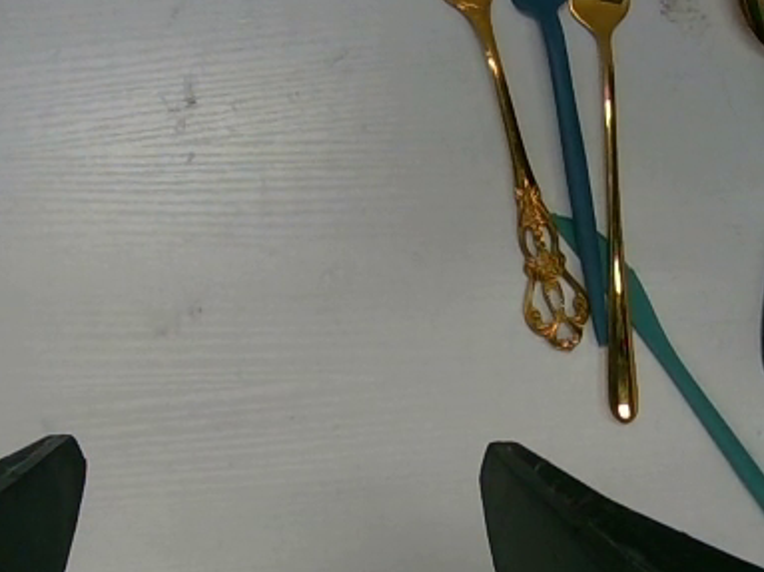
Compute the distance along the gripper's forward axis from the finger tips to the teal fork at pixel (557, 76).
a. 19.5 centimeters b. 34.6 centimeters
a

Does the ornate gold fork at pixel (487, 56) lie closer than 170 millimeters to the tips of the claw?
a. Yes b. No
b

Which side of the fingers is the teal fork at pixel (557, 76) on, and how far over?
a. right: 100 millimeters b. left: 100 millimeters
a

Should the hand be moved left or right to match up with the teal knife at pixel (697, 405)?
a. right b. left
a

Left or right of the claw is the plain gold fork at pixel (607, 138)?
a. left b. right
b

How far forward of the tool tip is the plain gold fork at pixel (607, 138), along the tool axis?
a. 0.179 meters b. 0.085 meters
a

